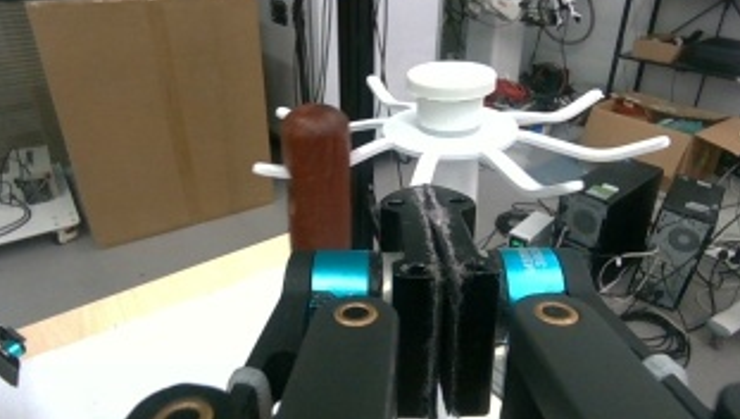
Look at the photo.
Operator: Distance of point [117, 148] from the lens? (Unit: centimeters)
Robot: 188.0 centimeters
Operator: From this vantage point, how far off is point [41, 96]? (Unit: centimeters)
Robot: 232.5 centimeters
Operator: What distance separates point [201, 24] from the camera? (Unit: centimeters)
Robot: 184.7 centimeters
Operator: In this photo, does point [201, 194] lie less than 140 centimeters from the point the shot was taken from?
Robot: No
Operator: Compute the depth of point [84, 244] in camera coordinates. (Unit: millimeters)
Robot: 1989 millimeters
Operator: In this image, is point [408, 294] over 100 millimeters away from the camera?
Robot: No
